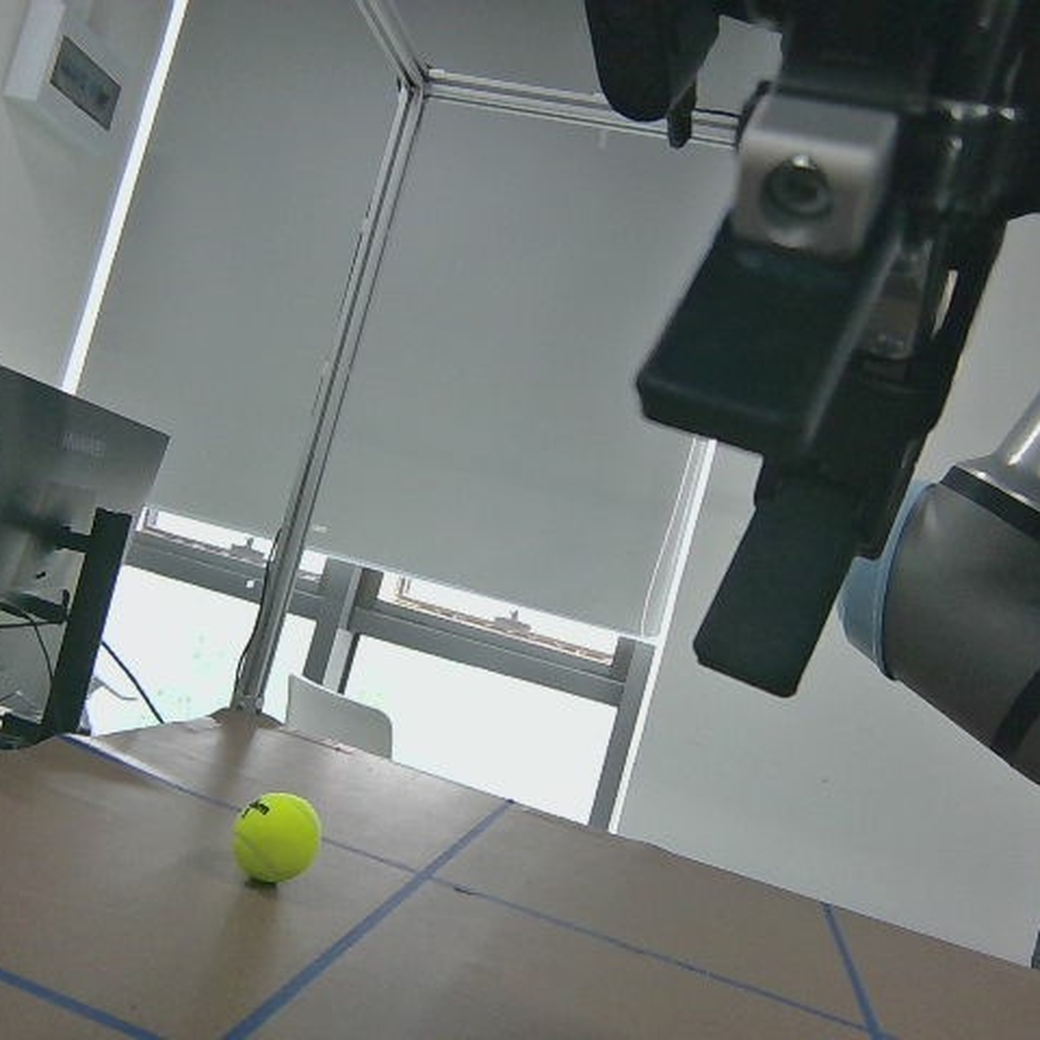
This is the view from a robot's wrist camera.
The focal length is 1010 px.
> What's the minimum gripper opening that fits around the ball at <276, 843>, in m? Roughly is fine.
0.06 m
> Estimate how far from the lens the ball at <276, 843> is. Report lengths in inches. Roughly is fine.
30 in
